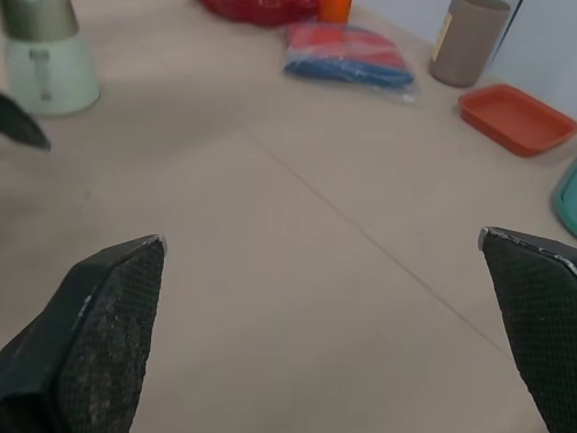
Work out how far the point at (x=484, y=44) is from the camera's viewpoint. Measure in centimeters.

The point at (x=484, y=44) sits about 53.8 cm away.

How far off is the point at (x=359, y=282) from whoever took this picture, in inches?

Roughly 12.8 in.

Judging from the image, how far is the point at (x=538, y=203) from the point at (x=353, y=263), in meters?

About 0.213 m apart.

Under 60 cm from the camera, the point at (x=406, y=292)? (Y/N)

Y

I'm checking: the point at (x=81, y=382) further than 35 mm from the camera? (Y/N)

Y

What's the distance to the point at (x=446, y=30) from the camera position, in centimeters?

Around 55.2 cm.

